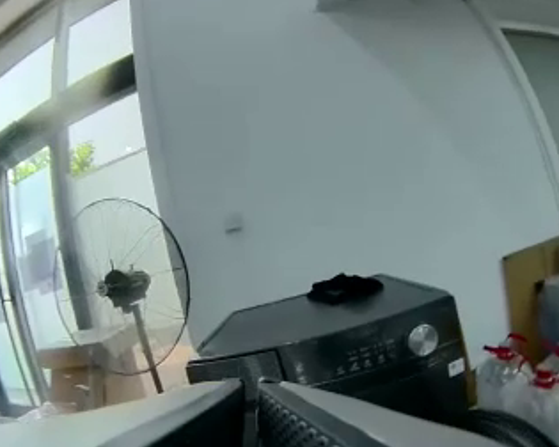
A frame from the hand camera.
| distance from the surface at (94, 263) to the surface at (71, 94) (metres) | 1.59 |
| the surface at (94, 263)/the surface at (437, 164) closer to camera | surface at (94, 263) |
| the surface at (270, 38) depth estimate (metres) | 1.37 |
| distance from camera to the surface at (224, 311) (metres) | 1.27 |
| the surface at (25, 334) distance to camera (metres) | 1.56 |
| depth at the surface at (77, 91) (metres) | 1.68 |
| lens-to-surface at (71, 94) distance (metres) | 1.68 |
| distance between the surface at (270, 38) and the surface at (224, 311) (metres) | 1.52 |
